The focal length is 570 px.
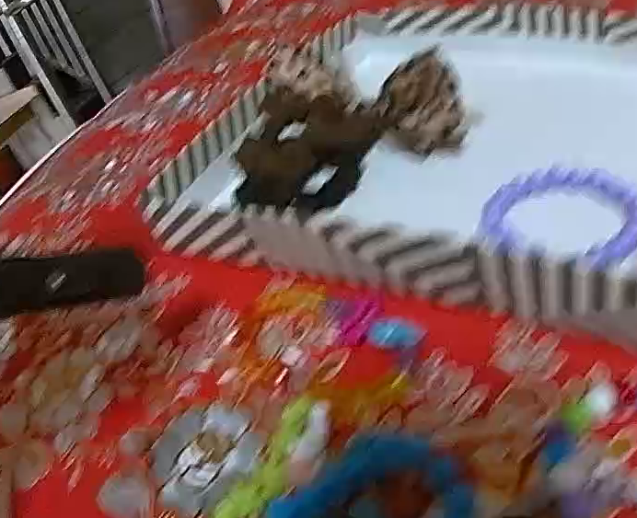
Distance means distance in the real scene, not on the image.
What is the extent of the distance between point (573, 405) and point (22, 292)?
0.169 meters

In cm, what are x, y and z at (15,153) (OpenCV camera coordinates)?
(-182.6, -71.8, 301.6)

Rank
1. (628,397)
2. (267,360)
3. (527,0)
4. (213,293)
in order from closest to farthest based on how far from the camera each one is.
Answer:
(628,397)
(267,360)
(213,293)
(527,0)

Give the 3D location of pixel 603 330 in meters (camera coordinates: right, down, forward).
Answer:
(0.093, 0.021, 0.167)

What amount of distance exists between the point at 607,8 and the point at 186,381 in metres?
0.428

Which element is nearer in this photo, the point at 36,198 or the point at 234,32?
the point at 36,198

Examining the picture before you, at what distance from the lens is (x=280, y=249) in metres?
0.238

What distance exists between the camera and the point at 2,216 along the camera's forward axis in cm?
48.2

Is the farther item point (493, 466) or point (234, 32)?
point (234, 32)

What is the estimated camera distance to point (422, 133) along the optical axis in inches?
10.93

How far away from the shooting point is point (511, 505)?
0.143m

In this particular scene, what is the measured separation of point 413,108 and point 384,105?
1.6cm

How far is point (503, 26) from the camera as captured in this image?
337 millimetres

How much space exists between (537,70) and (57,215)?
0.359 m

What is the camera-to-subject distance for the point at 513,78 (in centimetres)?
32.3

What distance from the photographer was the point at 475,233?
230 mm

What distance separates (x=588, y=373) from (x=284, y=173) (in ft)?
0.571

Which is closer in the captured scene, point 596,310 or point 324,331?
point 596,310

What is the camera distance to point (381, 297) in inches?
8.71

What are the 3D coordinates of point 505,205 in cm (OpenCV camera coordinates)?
(7.9, -2.5, 23.5)

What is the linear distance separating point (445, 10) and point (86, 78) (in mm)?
2357

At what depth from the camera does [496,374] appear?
7.04 inches

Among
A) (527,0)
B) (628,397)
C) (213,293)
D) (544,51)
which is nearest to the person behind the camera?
(628,397)
